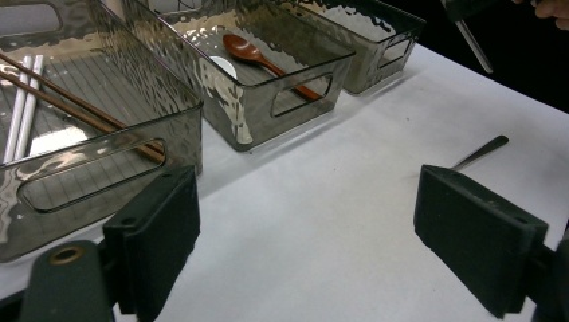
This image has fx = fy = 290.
the spot at (499, 275) z distance from camera ... 6.8 cm.
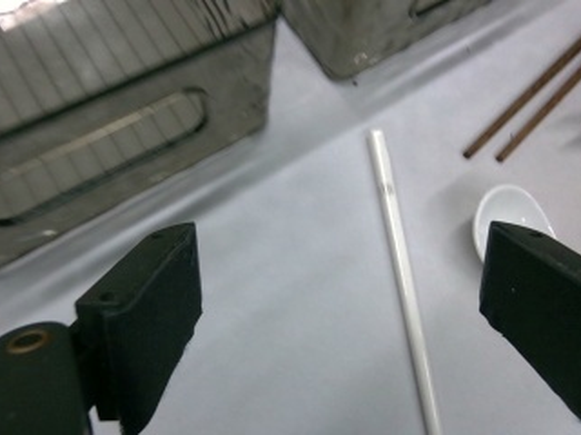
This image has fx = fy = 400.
the spot at (144, 17) z distance from camera ... 20.6 cm.
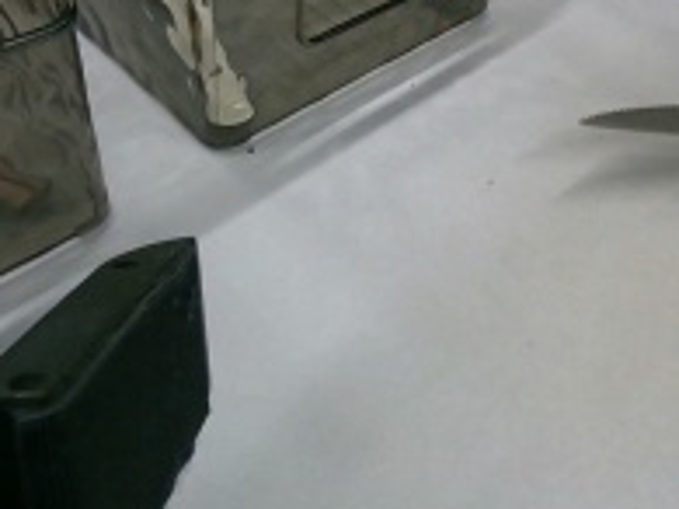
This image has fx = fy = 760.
the spot at (71, 78) z distance from camera ... 19.9 cm.
